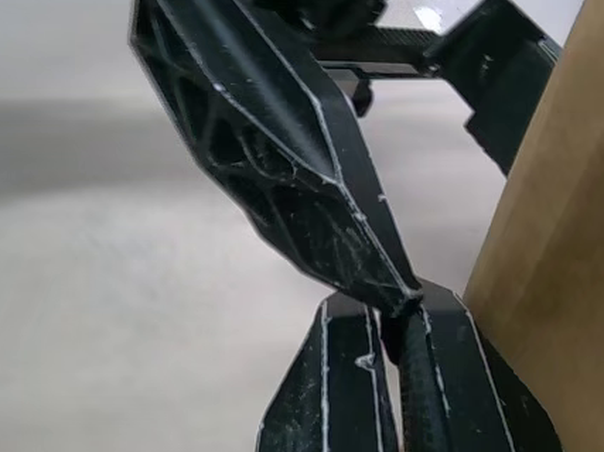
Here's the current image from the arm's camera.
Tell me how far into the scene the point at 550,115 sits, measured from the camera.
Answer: around 7.3 centimeters
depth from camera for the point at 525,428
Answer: around 6.2 centimeters
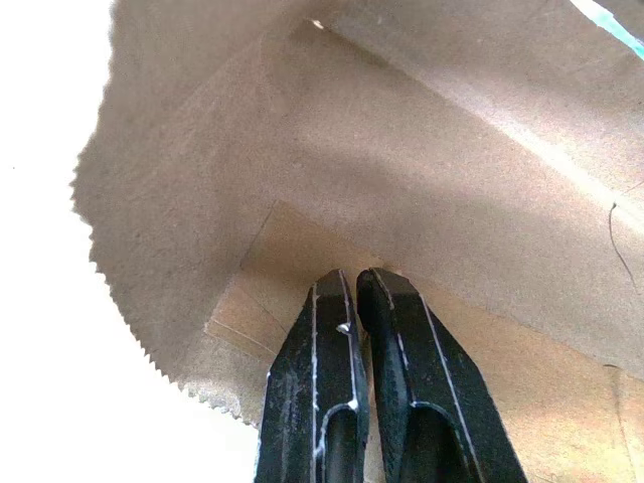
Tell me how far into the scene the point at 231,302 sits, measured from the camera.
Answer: around 9.2 centimeters
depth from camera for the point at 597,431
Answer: around 12.0 centimeters
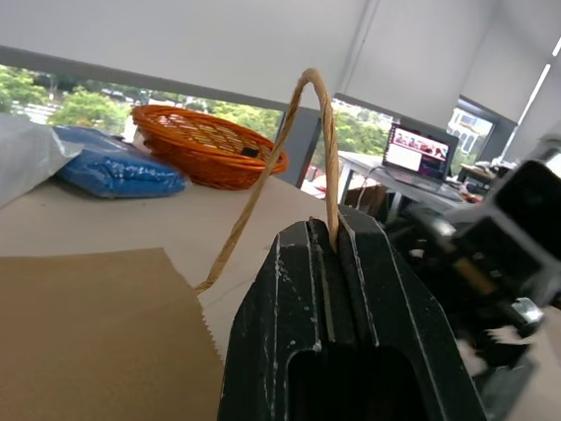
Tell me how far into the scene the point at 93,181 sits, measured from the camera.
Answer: around 43.3 centimeters
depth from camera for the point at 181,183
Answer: around 53.0 centimeters
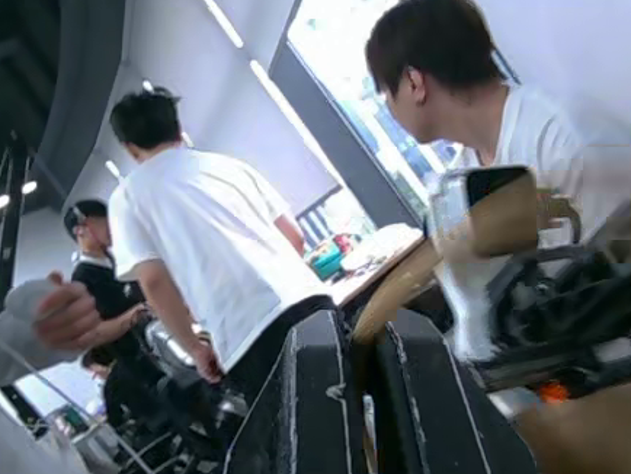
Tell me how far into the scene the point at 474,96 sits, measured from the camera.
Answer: around 94.5 centimeters
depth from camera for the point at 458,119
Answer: around 96.4 centimeters
